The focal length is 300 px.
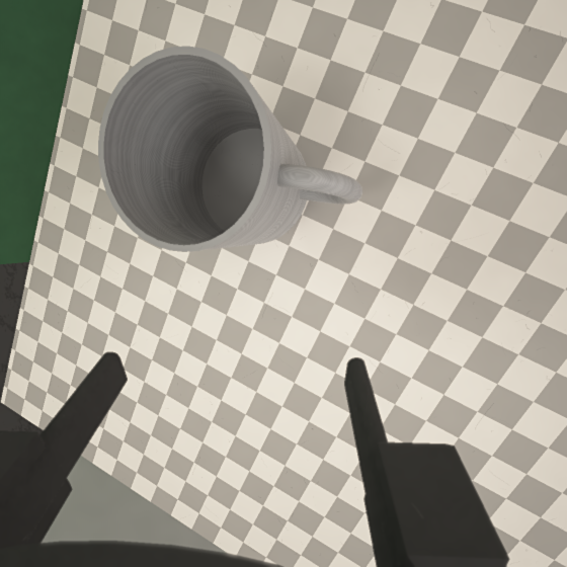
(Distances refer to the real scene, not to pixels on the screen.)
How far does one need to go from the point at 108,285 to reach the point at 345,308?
0.664 feet

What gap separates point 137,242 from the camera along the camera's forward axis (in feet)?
0.809

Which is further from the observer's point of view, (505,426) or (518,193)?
(505,426)

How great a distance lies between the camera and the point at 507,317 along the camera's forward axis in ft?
0.624

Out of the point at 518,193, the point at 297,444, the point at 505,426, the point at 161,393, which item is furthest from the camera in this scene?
the point at 161,393

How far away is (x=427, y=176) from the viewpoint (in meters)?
0.188

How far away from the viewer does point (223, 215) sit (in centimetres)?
22.1

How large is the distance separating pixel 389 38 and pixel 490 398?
23.8 cm

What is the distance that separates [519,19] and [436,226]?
116 millimetres

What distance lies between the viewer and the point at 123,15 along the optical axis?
21.8cm

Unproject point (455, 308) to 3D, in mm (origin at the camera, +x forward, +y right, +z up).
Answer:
(197, 113, -16)

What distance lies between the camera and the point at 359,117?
0.192 m

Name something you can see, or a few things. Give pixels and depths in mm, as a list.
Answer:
- mug [205,157]: 212 mm

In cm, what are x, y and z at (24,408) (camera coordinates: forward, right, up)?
(31.1, -26.9, -13.0)

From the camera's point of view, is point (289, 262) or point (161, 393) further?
point (161, 393)

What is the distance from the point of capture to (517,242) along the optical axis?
7.18 inches

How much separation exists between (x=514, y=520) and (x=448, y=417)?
8.7 centimetres

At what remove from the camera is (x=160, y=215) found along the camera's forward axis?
6.45 inches
